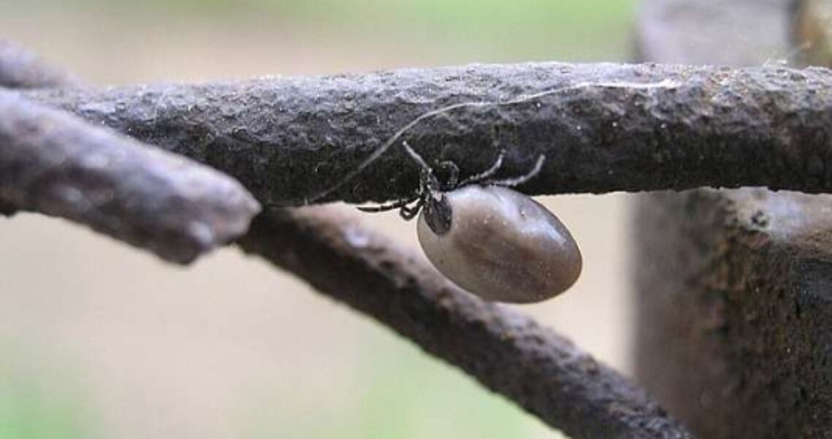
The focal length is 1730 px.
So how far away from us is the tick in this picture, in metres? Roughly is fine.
0.08 m

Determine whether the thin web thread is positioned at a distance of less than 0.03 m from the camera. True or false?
False

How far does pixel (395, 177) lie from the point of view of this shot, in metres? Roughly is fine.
0.07 m

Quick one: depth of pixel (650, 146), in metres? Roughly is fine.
0.07 m

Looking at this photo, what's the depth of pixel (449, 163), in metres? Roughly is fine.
0.07 m

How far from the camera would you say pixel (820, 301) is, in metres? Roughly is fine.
0.07 m

